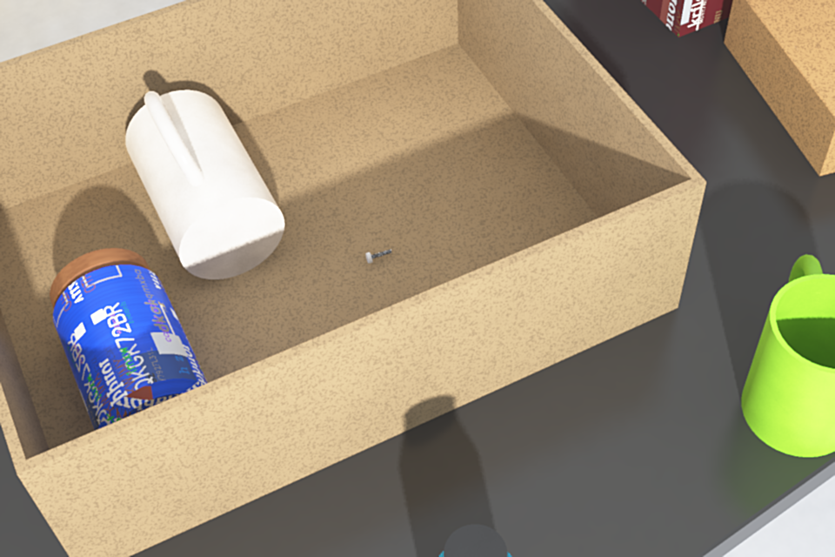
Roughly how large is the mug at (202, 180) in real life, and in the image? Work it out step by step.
Real span ≈ 13.2 cm
Edge pixels: (160, 95), (247, 270)
Apparent span = sqrt((247 - 160)^2 + (270 - 95)^2) = 195 px
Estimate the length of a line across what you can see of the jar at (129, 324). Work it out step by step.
Real span ≈ 6.7 cm
Edge pixels: (65, 352), (172, 307)
Apparent span = sqrt((172 - 65)^2 + (352 - 307)^2) = 116 px
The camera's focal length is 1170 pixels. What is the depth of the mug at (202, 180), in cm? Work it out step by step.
Depth = focal length * real span / apparent span = 1170 * 13.2 / 195 = 79.2 cm
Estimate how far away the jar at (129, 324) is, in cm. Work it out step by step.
Depth = focal length * real span / apparent span = 1170 * 6.7 / 116 = 67.6 cm
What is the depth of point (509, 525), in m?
0.671
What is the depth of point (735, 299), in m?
0.762
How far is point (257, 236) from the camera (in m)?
0.768
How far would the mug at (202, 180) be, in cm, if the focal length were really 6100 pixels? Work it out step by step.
Depth = focal length * real span / apparent span = 6100 * 13.2 / 195 = 412.9 cm
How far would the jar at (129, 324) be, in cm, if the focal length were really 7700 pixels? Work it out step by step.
Depth = focal length * real span / apparent span = 7700 * 6.7 / 116 = 444.7 cm
